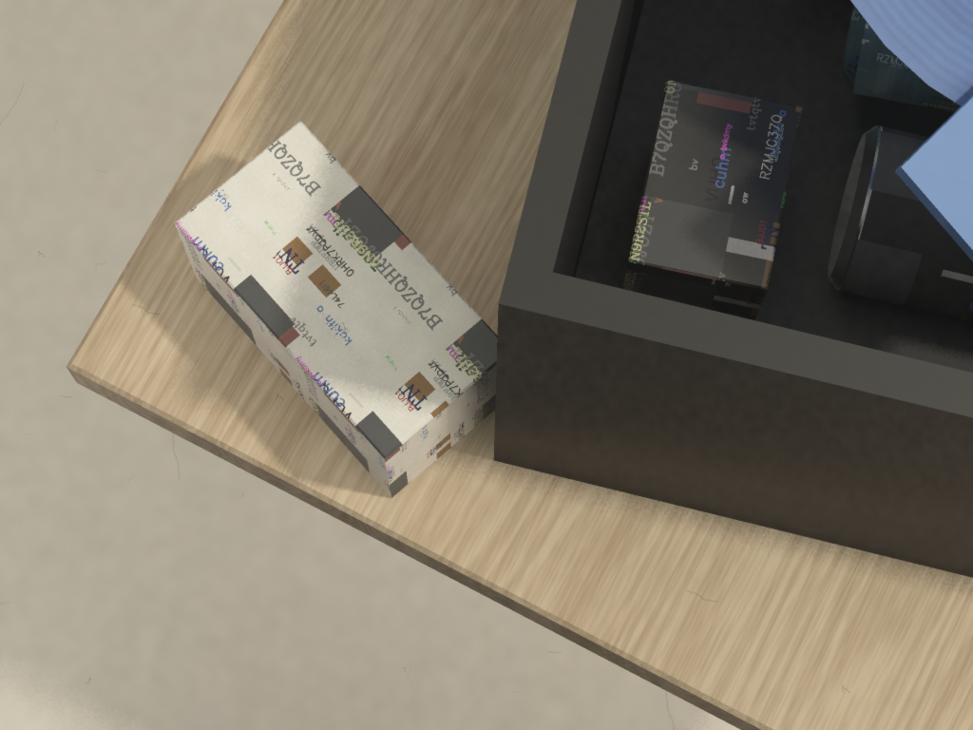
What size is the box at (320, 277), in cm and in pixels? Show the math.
Actual size ≈ 13.5 cm
Edges: (232, 177), (462, 436)
Apparent size = √((462 - 232)² + (436 - 177)²) = 346 px
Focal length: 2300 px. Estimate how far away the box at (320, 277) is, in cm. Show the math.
Distance from the camera = focal length × actual size / apparent size = 2300 × 13.5 / 346 = 89.7 cm
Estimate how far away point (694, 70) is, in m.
0.95
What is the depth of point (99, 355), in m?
0.93
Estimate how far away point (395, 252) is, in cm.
86.1
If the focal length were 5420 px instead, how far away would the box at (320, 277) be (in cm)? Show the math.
Distance from the camera = focal length × actual size / apparent size = 5420 × 13.5 / 346 = 211.5 cm
